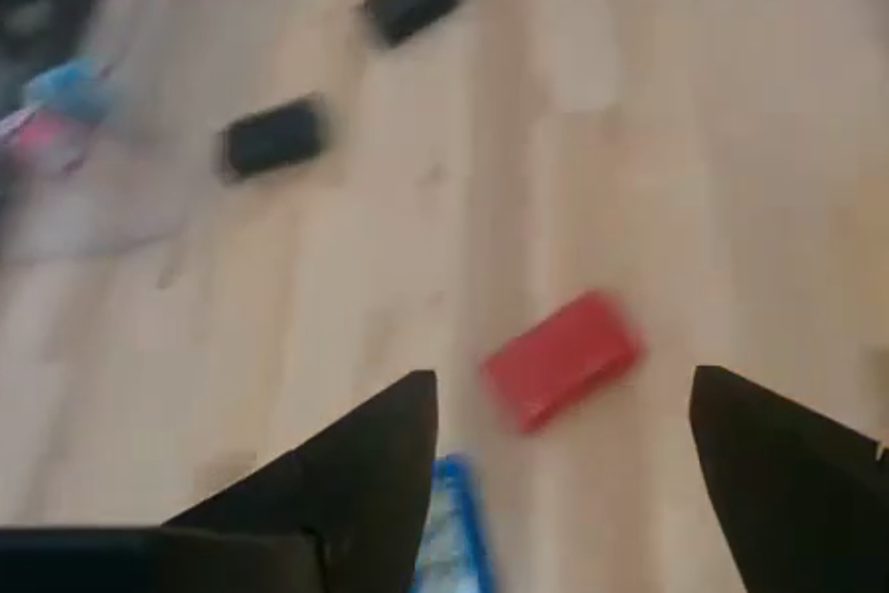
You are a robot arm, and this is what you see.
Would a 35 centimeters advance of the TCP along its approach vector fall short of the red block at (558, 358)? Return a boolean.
False

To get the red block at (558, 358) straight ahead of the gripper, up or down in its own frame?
Down

